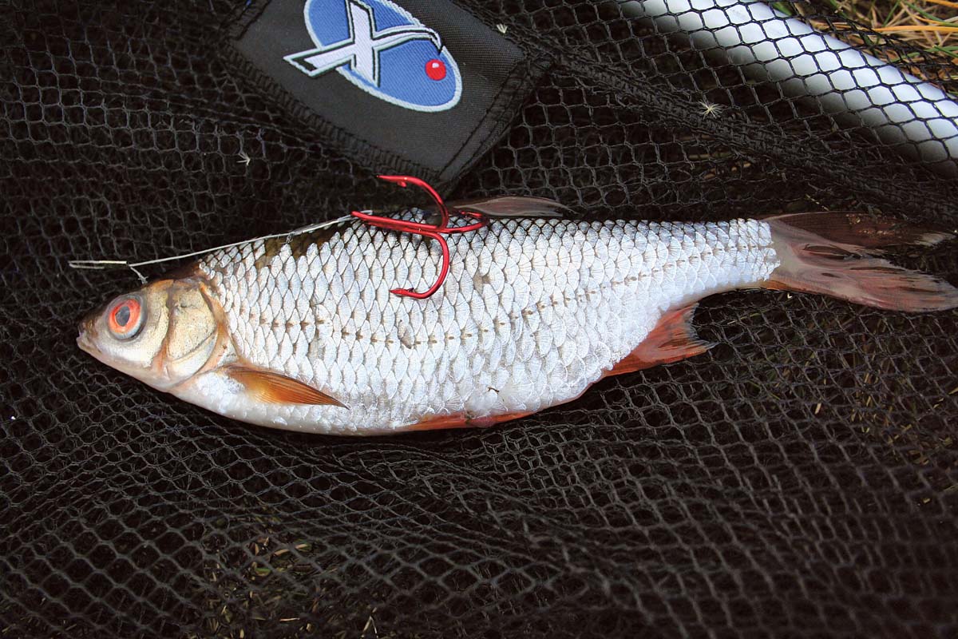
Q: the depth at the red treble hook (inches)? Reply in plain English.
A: Somewhere near 6.1 inches.
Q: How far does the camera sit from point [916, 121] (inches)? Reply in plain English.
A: The camera is 5.9 inches from point [916, 121].
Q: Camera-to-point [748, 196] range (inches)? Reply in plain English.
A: Depth: 6.4 inches.
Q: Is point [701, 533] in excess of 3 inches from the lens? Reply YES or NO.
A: YES
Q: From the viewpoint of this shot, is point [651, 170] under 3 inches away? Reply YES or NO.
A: NO
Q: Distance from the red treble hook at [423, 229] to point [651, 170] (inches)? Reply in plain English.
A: Around 2.0 inches, point to point.
